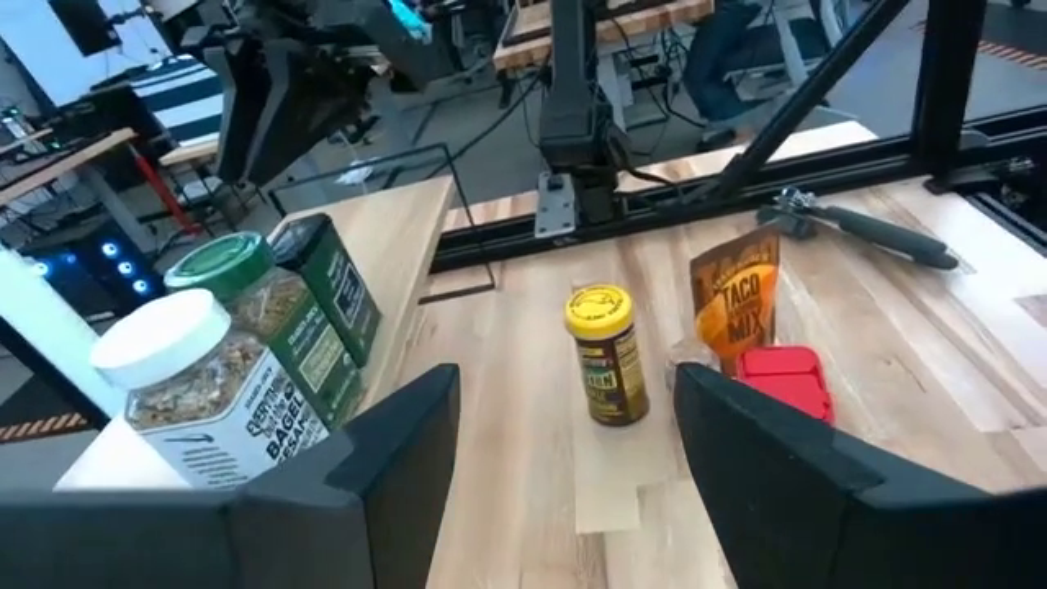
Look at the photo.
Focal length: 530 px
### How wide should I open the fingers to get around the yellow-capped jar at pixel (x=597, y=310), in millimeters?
42 millimeters

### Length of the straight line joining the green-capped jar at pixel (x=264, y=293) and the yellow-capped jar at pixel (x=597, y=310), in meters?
0.213 meters

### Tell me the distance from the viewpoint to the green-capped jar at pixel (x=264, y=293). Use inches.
9.4 inches

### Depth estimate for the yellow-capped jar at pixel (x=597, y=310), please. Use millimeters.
369 millimeters

